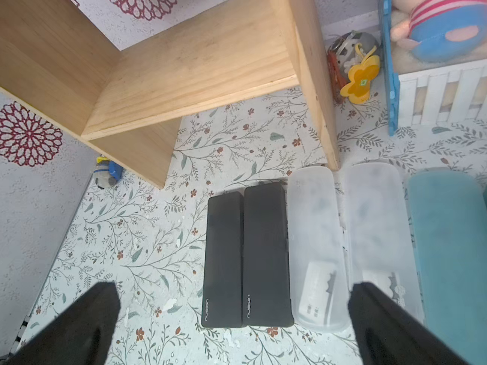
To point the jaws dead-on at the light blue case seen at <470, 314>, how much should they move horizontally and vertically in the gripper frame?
Right by 252 mm and down by 176 mm.

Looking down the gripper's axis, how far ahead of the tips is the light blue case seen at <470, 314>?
109 mm.

